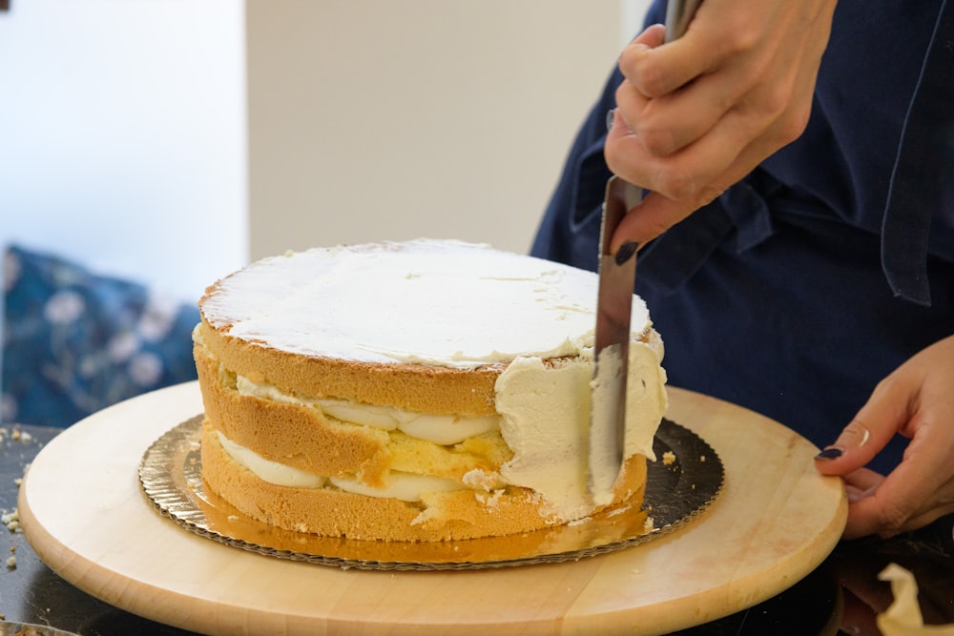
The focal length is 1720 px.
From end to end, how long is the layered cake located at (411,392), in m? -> 0.241
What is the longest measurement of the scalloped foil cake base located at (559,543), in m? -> 0.294
